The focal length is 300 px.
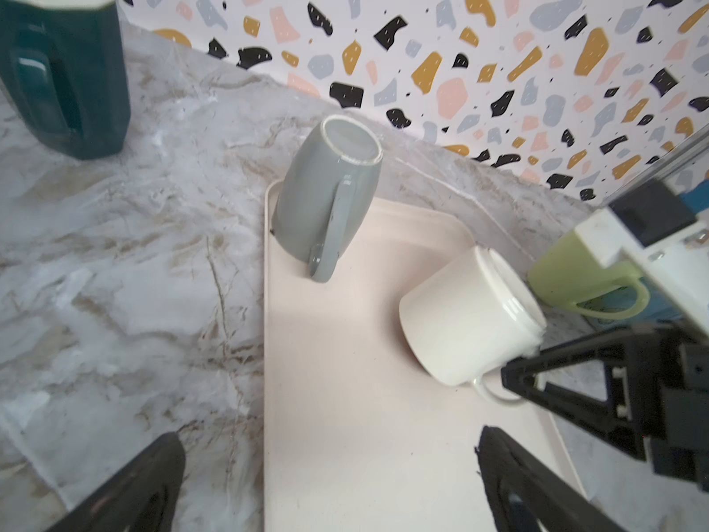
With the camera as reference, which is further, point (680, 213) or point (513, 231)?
point (513, 231)

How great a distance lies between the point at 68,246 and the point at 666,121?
0.889m

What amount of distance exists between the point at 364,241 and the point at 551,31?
0.421 meters

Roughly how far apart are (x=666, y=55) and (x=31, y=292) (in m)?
0.821

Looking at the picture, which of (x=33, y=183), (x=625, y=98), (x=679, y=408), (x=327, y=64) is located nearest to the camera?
(x=679, y=408)

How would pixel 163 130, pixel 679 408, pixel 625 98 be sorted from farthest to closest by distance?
1. pixel 625 98
2. pixel 163 130
3. pixel 679 408

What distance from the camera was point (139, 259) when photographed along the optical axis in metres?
0.215

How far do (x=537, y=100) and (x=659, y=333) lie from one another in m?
0.488

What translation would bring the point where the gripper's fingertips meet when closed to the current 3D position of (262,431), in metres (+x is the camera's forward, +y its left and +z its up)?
(0.097, 0.054, -0.049)

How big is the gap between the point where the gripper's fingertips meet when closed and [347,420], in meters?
0.133

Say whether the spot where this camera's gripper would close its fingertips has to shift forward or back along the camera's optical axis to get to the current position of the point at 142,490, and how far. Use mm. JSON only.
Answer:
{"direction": "back", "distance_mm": 25}

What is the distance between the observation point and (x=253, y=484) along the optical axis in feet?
0.566

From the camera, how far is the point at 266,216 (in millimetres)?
275

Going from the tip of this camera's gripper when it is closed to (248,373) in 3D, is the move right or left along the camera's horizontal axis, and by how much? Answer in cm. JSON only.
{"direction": "left", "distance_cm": 6.9}

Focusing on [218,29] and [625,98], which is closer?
[218,29]

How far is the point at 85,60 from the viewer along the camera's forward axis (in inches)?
7.18

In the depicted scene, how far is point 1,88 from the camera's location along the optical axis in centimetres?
19.0

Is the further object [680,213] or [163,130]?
[163,130]

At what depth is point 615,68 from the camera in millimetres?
511

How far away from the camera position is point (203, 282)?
0.226m

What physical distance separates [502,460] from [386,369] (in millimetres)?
172

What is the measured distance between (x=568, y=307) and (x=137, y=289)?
0.471 metres

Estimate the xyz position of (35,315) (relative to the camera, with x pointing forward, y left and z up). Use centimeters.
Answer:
(17.0, 19.8, -2.8)

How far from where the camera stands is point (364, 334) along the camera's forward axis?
0.260 meters

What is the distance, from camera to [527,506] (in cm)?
7.4

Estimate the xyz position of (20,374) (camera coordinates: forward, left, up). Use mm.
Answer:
(153, 189, -57)

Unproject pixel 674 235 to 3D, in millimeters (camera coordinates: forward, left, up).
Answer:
(171, -169, 15)
